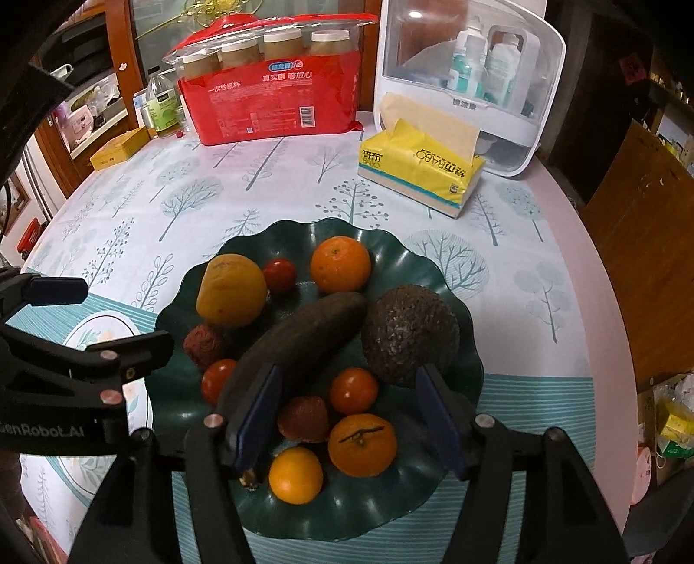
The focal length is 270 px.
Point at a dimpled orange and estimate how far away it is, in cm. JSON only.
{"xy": [341, 265], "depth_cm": 18.4}
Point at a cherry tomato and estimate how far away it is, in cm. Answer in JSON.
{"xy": [354, 391], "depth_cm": 14.7}
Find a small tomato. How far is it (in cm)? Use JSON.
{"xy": [280, 276], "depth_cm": 19.6}
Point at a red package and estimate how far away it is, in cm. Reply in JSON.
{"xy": [269, 109], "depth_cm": 31.9}
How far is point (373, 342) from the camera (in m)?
0.150
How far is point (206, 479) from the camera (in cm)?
5.1
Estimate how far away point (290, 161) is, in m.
0.327
